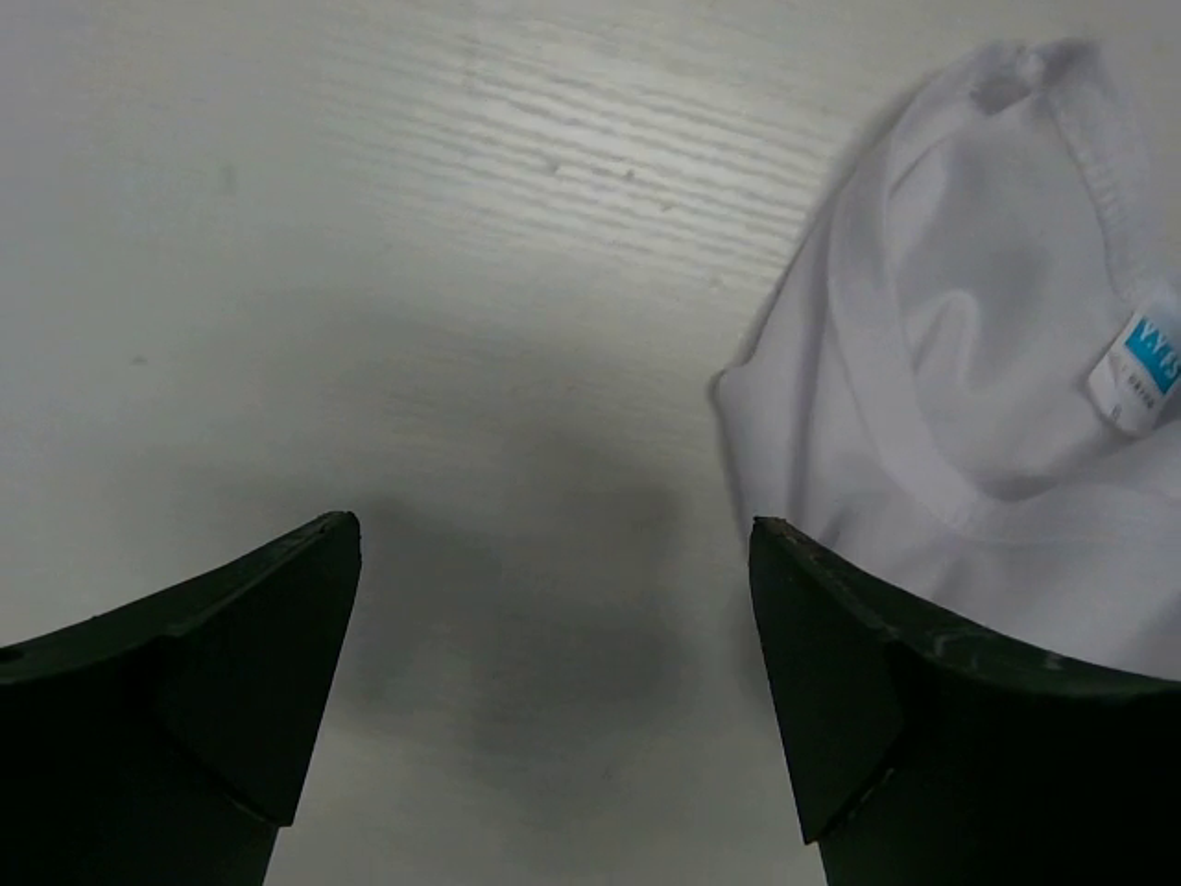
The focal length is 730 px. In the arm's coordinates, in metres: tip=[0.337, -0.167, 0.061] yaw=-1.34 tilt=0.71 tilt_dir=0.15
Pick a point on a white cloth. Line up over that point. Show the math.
White cloth: pixel (908, 414)
Going straight down, the gripper lands at: (546, 482)
Offset right in the image ≈ 0.096 m
Offset up in the image ≈ 0.018 m
Image right, in the arm's axes = (cos(yaw), sin(yaw)) = (cos(-1.34), sin(-1.34)) = (0.229, -0.973)
Image up, in the arm's axes = (-sin(yaw), cos(yaw)) = (0.973, 0.229)
Move = offset right × image right + offset up × image up = 0.096 × (0.229, -0.973) + 0.018 × (0.973, 0.229) = (0.039, -0.089) m
Target = tip + move = (0.337, -0.167) + (0.039, -0.089) = (0.376, -0.256) m
Distance to move = √(0.039² + (-0.089)²) = 0.097 m
Lined up before moving (within 0.02 m)? 0.097 ≥ 0.02, so no
